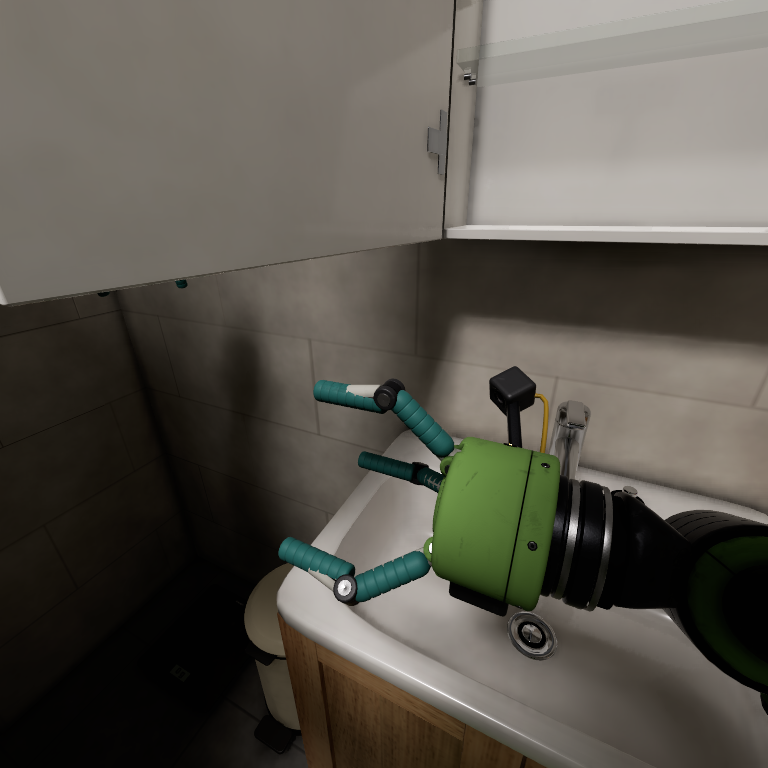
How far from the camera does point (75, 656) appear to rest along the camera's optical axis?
1.132 m

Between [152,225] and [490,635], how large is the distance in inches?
24.47

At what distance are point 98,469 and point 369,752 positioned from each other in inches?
40.81

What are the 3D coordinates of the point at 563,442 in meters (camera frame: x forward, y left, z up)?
(0.541, -0.260, -0.085)

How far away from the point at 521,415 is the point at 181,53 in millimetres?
641

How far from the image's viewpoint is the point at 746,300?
18.96 inches

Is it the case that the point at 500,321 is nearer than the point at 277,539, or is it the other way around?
the point at 500,321

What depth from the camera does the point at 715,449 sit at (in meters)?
0.563

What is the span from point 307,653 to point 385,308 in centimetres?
54.6

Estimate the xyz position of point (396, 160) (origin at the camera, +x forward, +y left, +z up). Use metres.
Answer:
(0.351, -0.012, 0.210)

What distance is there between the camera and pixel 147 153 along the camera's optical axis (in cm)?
18.1

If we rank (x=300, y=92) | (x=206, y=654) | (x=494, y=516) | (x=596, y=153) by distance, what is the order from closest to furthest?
(x=494, y=516) < (x=300, y=92) < (x=596, y=153) < (x=206, y=654)

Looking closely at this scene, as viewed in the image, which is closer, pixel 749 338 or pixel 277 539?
pixel 749 338

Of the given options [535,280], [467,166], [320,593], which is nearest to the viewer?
[320,593]

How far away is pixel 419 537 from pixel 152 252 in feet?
2.048

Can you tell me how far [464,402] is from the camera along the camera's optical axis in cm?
71.5

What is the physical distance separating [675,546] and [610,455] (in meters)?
0.539

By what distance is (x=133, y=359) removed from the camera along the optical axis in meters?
1.134

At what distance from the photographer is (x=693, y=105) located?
1.392 feet

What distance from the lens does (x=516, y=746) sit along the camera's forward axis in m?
0.330

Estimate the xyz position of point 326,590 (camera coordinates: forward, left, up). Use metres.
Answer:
(0.451, 0.069, -0.249)

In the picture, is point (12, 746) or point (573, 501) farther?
point (12, 746)

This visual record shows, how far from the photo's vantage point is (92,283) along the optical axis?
0.174 meters
